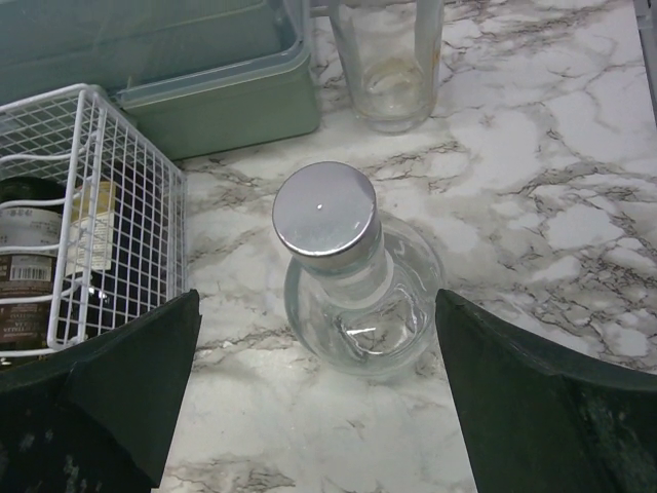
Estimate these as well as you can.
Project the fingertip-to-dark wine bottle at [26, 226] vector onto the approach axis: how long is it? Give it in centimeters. Approx. 17.1 centimetres.
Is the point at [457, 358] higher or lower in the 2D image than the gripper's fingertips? Lower.
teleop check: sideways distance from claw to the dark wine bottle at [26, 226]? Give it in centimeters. Left by 27.3 centimetres.
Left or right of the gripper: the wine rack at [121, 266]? Left.
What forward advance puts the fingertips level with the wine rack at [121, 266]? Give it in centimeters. Approx. 12.4 centimetres.
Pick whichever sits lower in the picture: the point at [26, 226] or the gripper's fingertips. The gripper's fingertips.
